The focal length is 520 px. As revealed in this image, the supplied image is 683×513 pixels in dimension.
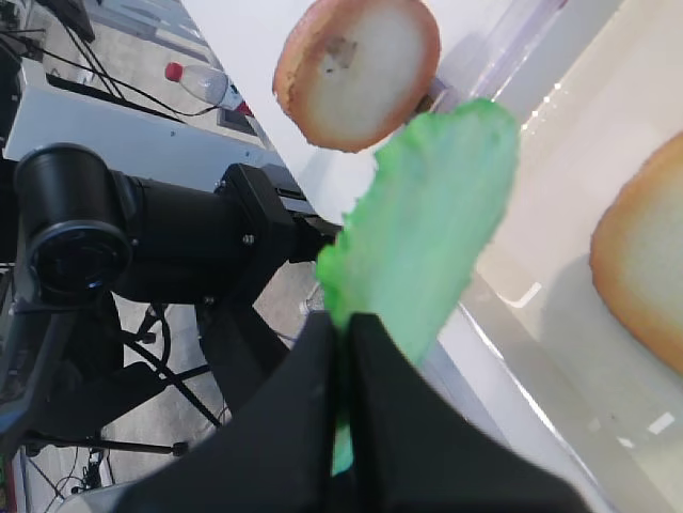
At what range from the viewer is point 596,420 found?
23.6 centimetres

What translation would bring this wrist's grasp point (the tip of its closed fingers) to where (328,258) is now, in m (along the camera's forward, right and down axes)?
(0.007, -0.004, -0.021)

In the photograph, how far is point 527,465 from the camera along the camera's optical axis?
0.062 metres

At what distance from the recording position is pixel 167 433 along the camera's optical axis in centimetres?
220.1

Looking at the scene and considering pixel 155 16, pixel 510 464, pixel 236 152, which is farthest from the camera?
pixel 155 16

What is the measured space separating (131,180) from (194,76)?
0.678 m

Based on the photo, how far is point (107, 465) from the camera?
2486mm

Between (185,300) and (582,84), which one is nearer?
(582,84)

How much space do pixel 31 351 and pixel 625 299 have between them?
388mm

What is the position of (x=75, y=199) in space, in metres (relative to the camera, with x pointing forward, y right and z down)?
(0.344, -0.176, -0.027)

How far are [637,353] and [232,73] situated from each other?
416 mm

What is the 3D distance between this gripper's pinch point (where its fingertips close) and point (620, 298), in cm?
15.3

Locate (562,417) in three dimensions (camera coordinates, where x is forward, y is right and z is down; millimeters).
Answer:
(238, 99, 80)

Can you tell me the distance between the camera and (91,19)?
1089mm

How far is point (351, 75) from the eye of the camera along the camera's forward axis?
27.9 centimetres

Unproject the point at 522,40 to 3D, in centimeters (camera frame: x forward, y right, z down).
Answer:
(27.1, 9.2, -10.3)

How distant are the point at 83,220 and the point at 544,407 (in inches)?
11.35

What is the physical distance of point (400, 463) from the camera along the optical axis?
0.062 m

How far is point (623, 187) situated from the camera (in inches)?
9.12

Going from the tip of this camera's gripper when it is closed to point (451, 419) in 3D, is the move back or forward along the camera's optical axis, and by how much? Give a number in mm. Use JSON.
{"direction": "back", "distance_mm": 48}

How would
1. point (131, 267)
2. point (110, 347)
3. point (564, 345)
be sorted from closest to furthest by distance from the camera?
point (564, 345), point (131, 267), point (110, 347)

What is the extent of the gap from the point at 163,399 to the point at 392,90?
7.378ft

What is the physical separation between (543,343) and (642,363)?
44mm

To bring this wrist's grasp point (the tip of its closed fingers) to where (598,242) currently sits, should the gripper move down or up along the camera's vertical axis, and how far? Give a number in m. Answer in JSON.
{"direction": "up", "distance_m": 0.024}

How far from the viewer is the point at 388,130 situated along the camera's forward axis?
32.0 cm

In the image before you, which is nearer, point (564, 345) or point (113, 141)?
point (564, 345)

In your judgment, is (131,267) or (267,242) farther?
(267,242)
